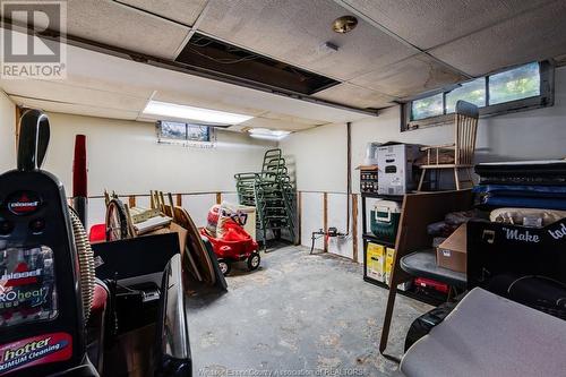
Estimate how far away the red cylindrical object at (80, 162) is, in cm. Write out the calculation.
Endpoints: (80, 134), (79, 197)
Actual size: about 20.2 cm
Size in the image = sqrt((80 - 79)^2 + (197 - 134)^2) = 63 px
Focal length: about 270 px
Depth = focal length * actual size / size in the image = 270 * 20.2 / 63 = 86.6 cm
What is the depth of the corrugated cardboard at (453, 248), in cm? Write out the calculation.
Endpoints: (463, 223), (462, 273)
Actual size: about 25.9 cm
Size in the image = sqrt((463 - 462)^2 + (273 - 223)^2) = 50 px
Depth = focal length * actual size / size in the image = 270 * 25.9 / 50 = 139.9 cm
